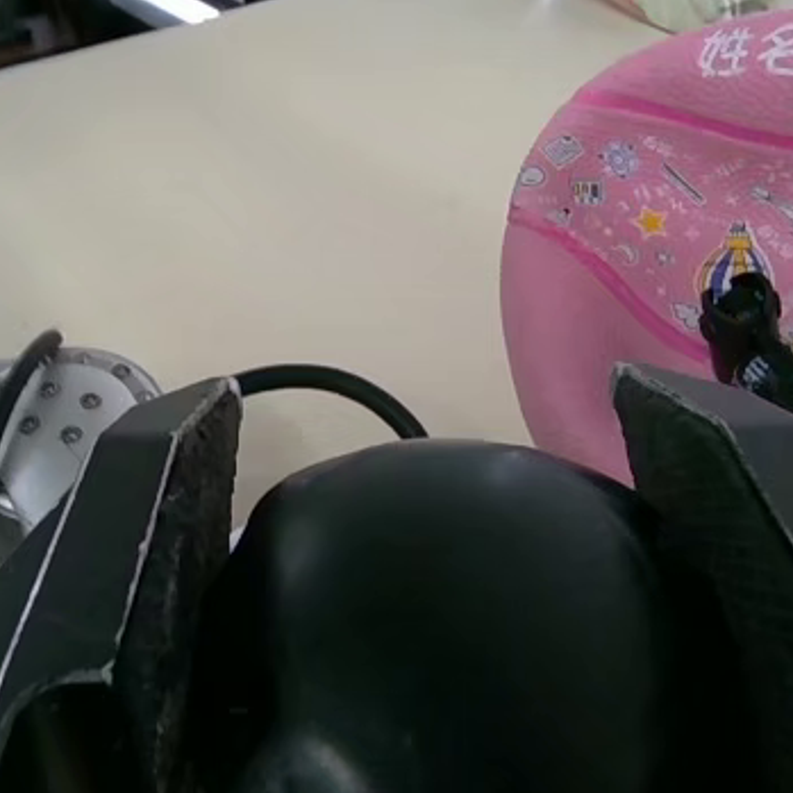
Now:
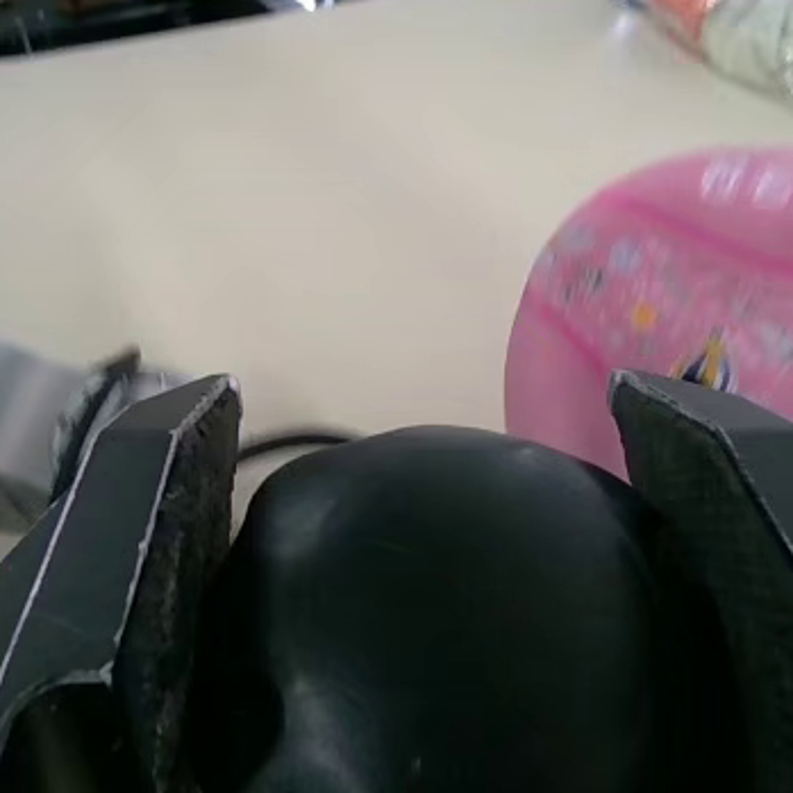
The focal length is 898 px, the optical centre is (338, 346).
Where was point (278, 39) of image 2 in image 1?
[193, 43]
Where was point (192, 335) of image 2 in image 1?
[134, 341]
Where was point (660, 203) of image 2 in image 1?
[654, 95]
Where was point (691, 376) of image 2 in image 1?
[717, 285]
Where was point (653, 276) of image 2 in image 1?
[656, 180]
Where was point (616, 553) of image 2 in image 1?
on the gripper
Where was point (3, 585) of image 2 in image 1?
on the gripper
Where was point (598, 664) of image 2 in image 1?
on the gripper
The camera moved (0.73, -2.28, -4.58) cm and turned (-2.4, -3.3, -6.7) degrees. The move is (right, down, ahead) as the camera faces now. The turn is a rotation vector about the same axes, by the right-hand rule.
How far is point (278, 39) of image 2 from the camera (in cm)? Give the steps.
Same point in image 1: (193, 43)
Lens distortion: small
Corrected for the turn = (193, 43) rotated by (2.4, 3.3, 6.7) degrees = (282, -9)
Shift in y = -9 − 39 = -48 px
Pixels from centre = -9 − 346 = -355 px
Depth = (focal length × move down − pixels from centre × move ahead) ÷ shift = (898 × (-2.28) − (-355) × (-4.58)) ÷ (-48) = (-2047.44 − 1625.9) ÷ (-48) = -3673.34 ÷ (-48) = 76.5 cm
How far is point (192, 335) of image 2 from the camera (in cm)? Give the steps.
Same point in image 1: (134, 341)
Lens distortion: small
Corrected for the turn = (134, 341) rotated by (2.4, 3.3, 6.7) degrees = (191, 283)
Shift in y = 283 − 335 = -52 px
Pixels from centre = 283 − 346 = -63 px
Depth = (focal length × move down − pixels from centre × move ahead) ÷ shift = (898 × (-2.28) − (-63) × (-4.58)) ÷ (-52) = (-2047.44 − 288.54) ÷ (-52) = -2335.98 ÷ (-52) = 44.9 cm
